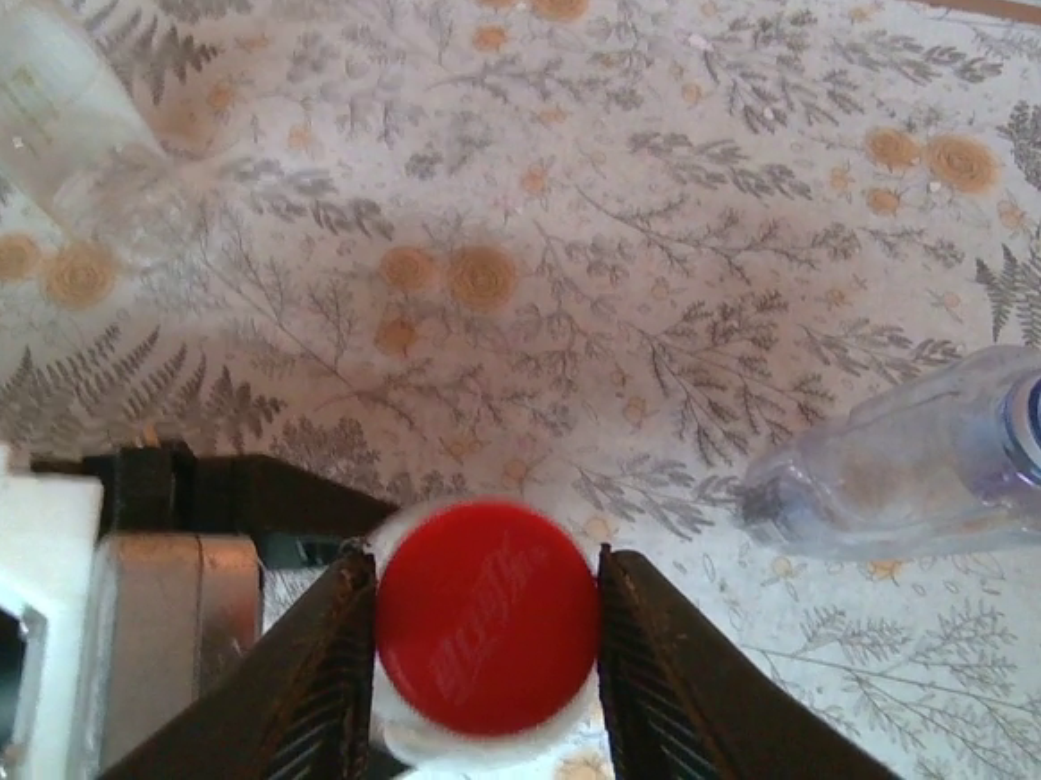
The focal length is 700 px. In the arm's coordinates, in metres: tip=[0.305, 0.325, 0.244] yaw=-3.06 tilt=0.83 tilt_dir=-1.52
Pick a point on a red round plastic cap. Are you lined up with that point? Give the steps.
Red round plastic cap: pixel (483, 619)
Where the gripper would land, going straight down: (489, 590)
Offset right in the picture ~ 0.000 m
Offset up in the picture ~ -0.003 m
Picture right, in the arm's axes = (cos(yaw), sin(yaw)) = (cos(-3.06), sin(-3.06)) = (-0.997, -0.082)
Picture up, in the arm's axes = (-sin(yaw), cos(yaw)) = (0.082, -0.997)
Move = offset right * picture right + offset up * picture up = 0.000 * (-0.997, -0.082) + (-0.003) * (0.082, -0.997) = (0.000, 0.003) m
Target = tip + move = (0.305, 0.325) + (0.000, 0.003) = (0.305, 0.328) m
Distance to move = sqrt(0.000**2 + 0.003**2) = 0.003 m
Lined up (within 0.02 m)? 0.003 < 0.02, so yes
